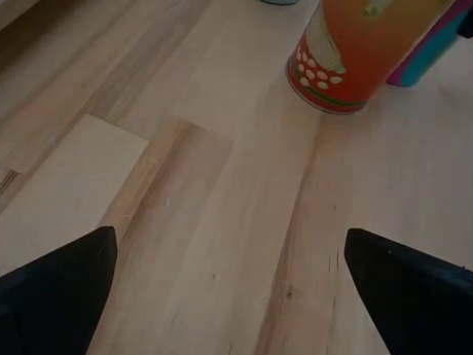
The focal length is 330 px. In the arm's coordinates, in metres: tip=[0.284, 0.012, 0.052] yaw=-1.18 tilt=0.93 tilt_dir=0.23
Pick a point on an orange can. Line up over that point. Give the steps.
Orange can: pixel (361, 36)
Going straight down, the gripper lands at: (201, 295)
Offset right in the image ≈ 0.072 m
Offset up in the image ≈ 0.121 m
Image right, in the arm's axes = (cos(yaw), sin(yaw)) = (cos(-1.18), sin(-1.18)) = (0.381, -0.925)
Image up, in the arm's axes = (-sin(yaw), cos(yaw)) = (0.925, 0.381)
Move = offset right · image right + offset up · image up = 0.072 · (0.381, -0.925) + 0.121 · (0.925, 0.381) = (0.139, -0.020) m
Goal = tip + move = (0.284, 0.012) + (0.139, -0.020) = (0.423, -0.008) m
Distance to move = √(0.139² + (-0.020)²) = 0.140 m
Lined up to begin with (within 0.02 m)? 0.140 ≥ 0.02, so no
